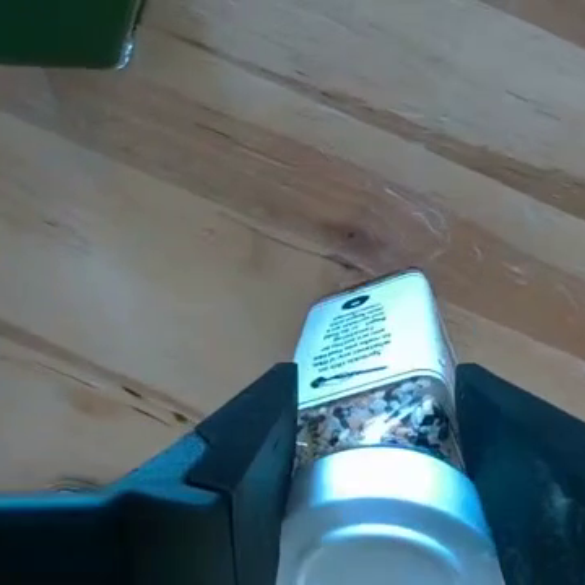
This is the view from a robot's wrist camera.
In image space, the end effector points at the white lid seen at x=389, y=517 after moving down.
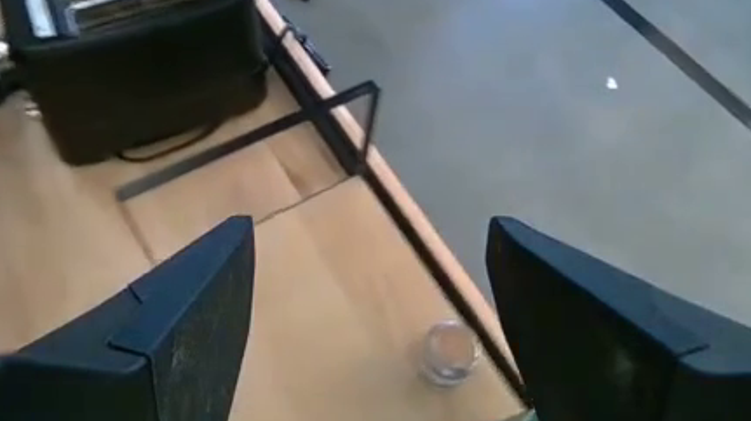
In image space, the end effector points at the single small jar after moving down.
